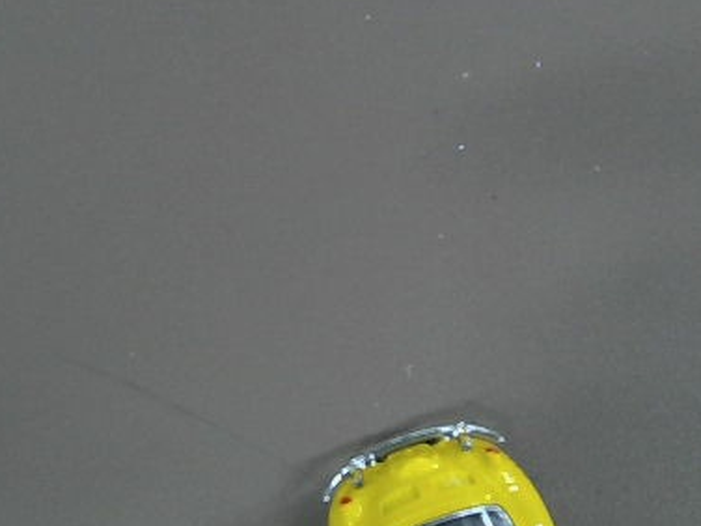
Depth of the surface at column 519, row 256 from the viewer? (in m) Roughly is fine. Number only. 0.21
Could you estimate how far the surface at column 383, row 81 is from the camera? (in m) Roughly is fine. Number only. 0.23
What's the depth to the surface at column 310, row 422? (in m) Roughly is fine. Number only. 0.20
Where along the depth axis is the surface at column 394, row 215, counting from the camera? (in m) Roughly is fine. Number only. 0.22
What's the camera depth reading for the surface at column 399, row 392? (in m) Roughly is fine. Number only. 0.20
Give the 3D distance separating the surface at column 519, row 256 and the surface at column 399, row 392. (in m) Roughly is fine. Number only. 0.05
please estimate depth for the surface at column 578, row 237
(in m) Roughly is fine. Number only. 0.21
